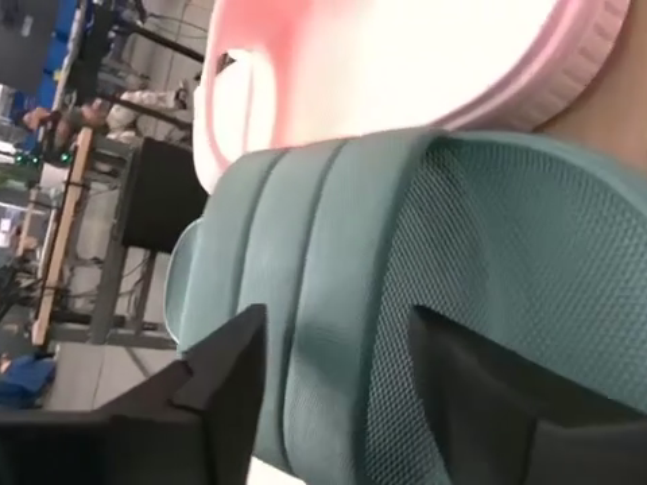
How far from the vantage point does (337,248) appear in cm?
10.7

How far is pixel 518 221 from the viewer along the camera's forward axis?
11.3cm

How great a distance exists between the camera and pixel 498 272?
118mm

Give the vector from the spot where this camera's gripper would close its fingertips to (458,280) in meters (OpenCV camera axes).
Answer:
(0.032, -0.010, 0.009)

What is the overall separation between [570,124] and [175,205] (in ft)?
7.657

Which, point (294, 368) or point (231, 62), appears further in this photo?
point (231, 62)

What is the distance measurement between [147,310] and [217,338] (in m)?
3.020

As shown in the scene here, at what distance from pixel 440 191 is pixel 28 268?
3.113m

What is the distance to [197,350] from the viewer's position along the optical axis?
0.250 feet

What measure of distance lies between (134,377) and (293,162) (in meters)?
3.392

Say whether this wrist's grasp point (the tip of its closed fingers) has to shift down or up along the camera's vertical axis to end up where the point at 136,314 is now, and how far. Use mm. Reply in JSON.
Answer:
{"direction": "down", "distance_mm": 444}

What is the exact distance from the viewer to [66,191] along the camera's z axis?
2.346 meters

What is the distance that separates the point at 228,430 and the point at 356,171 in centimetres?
6.7

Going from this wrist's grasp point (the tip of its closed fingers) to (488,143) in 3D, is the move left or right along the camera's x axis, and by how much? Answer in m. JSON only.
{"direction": "right", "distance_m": 0.037}

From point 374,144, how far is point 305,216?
0.026 m

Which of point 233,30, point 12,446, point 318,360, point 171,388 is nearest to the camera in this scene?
point 12,446

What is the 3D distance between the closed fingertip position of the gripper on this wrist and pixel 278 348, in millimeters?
19

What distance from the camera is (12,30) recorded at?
2294 millimetres

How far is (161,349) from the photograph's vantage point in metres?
2.702

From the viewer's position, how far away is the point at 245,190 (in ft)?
0.448

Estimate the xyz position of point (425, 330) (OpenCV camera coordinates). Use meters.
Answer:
(0.021, 0.019, 0.094)

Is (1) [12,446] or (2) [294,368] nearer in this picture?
(1) [12,446]

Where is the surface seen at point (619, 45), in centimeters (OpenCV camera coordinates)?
(7.7, -5.2, 11.8)

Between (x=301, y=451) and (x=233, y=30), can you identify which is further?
(x=233, y=30)

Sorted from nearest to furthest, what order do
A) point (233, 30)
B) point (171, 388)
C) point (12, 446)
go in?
point (12, 446) → point (171, 388) → point (233, 30)

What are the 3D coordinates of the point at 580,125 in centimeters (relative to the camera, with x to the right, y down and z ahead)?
(6.9, -3.1, 12.1)

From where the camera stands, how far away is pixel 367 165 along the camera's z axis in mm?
109
